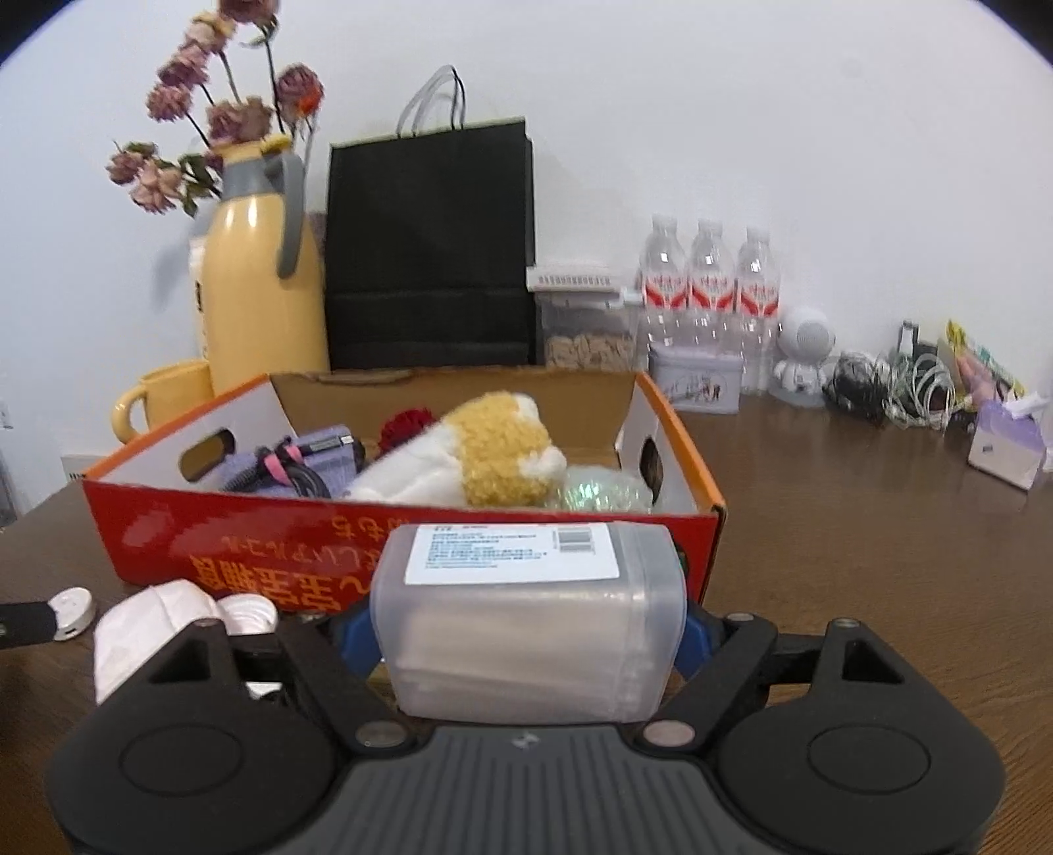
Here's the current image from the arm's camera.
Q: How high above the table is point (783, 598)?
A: About 0.0 cm
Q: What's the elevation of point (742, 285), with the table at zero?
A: About 14.4 cm
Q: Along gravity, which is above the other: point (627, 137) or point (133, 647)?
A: Point (627, 137)
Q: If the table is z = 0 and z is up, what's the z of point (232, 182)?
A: About 27.3 cm
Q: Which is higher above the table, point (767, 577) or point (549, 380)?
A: Point (549, 380)
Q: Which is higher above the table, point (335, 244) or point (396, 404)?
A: Point (335, 244)
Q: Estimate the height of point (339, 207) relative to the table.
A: About 23.9 cm
